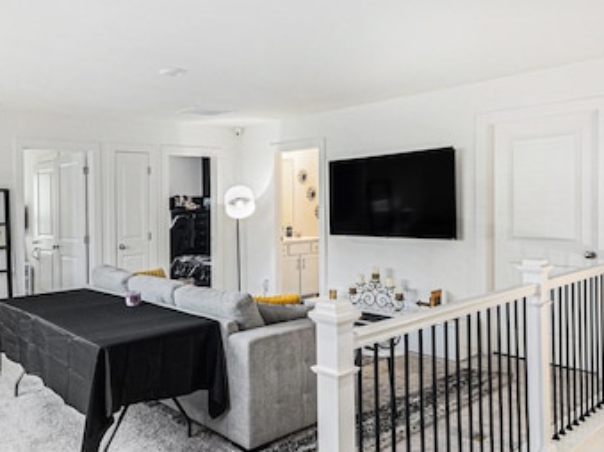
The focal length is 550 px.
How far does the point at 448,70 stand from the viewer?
169 inches

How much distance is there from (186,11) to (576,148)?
3130mm

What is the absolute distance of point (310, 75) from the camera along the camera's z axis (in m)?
4.22

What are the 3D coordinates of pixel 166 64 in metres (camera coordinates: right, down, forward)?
(-0.94, -1.11, 3.68)

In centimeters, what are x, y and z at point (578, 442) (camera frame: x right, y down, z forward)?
(142, 115, 328)

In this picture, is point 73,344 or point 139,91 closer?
point 73,344

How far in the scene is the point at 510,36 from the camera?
3.51 m

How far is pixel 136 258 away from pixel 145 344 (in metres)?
3.50

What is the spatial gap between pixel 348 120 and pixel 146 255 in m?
2.71

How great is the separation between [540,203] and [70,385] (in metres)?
3.68

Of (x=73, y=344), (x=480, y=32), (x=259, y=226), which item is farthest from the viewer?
(x=259, y=226)

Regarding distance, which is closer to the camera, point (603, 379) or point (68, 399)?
point (68, 399)

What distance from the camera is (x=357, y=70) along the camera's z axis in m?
4.13

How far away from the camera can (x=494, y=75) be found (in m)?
4.61

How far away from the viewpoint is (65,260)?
5.95 meters

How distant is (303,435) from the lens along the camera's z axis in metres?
3.29

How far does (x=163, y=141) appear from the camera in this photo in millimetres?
6381

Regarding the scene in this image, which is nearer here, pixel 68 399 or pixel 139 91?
pixel 68 399

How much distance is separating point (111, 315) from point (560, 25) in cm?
310

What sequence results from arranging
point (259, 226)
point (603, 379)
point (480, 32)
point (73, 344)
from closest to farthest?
point (73, 344)
point (480, 32)
point (603, 379)
point (259, 226)

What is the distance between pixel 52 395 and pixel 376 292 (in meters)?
3.07

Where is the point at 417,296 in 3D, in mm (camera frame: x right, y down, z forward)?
(1022, 645, 5404)

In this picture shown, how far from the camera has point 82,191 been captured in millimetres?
5743
